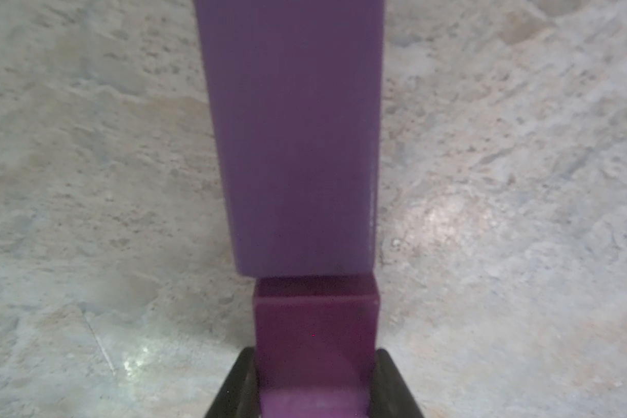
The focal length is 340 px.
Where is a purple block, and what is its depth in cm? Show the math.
Location: (324, 393)
Endpoints: (258, 370), (373, 366)
Span in the image = √((373 − 258)² + (370 − 366)²) = 115 px
Actual span ≈ 2.7 cm
Depth = focal length × actual span / span in the image = 340 × 2.7 / 115 = 8.0 cm
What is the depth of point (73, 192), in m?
0.08
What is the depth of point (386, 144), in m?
0.07
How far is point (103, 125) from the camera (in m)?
0.07
